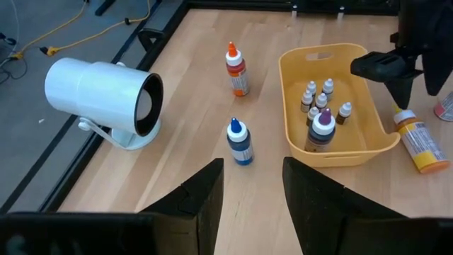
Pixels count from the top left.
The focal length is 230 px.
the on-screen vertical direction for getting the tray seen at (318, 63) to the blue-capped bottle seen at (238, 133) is down
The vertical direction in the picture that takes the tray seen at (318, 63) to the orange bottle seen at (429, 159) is down.
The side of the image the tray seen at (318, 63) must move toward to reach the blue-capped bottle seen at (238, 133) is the left.
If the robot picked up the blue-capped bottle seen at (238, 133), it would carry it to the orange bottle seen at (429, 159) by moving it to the right in the frame.
